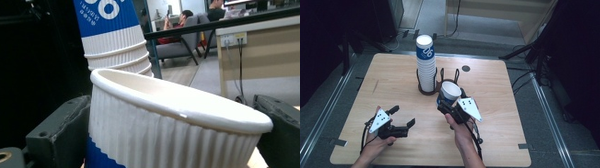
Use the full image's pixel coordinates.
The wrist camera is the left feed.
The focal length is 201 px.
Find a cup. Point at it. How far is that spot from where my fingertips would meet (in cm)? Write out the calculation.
Where the fingertips would meet: pixel (170, 106), depth ≈ 11.2 cm
Cup: pixel (163, 160), depth ≈ 5.7 cm
Ahead = object depth - fingertip depth = 5.7 - 11.2 = -5.5 cm
Right of the fingertips ≈ -0.6 cm
Down from the fingertips ≈ 1.2 cm
Straight-line distance = sqrt(ahead^2 + right^2 + down^2) = sqrt((-5.5)^2 + (-0.6)^2 + 1.2^2) = 5.7 cm
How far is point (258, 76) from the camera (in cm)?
144.7
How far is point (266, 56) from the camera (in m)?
1.376
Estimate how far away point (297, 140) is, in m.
0.068
